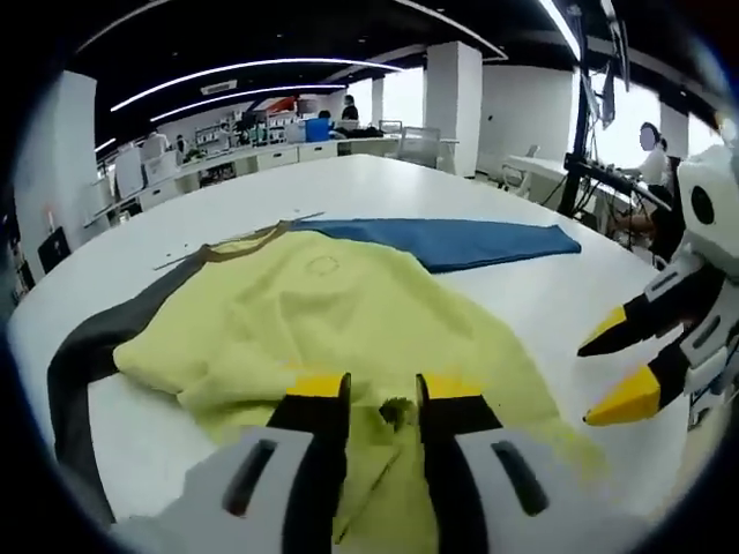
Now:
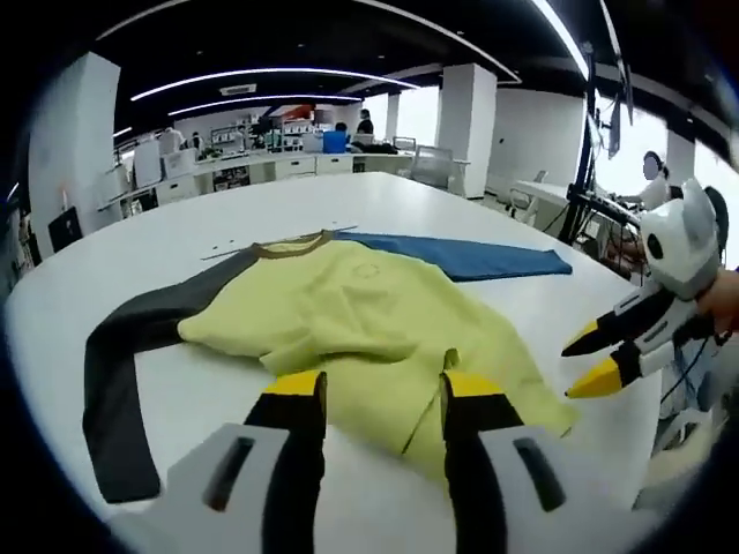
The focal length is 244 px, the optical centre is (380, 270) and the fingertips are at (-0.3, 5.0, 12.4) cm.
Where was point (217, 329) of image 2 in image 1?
[140, 358]
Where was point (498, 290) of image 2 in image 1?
[491, 279]
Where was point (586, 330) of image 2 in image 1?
[610, 322]
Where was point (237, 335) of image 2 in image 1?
[156, 366]
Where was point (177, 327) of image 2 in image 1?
[113, 354]
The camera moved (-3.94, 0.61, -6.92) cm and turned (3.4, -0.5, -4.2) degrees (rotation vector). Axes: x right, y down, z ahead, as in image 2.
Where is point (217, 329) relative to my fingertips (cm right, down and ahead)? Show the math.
Match in image 1: (140, 358)
Lens distortion: too large to triangulate
Depth by eye ≈ 18.3 cm
Right of the camera ≈ -14.9 cm
Down from the camera ≈ 5.4 cm
Offset = (right, down, depth) - fingertips = (-14.9, 5.4, 18.3) - (-0.3, 5.0, 12.4) = (-14.6, 0.4, 5.9) cm
Between the fingers? no
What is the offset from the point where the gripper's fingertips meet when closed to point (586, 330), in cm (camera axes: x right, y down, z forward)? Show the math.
Match in image 1: (610, 322)
Lens distortion: too large to triangulate
Depth by eye ≈ 17.6 cm
Right of the camera ≈ 20.9 cm
Down from the camera ≈ 6.1 cm
Offset = (right, down, depth) - fingertips = (20.9, 6.1, 17.6) - (-0.3, 5.0, 12.4) = (21.2, 1.1, 5.2) cm
Between the fingers? no
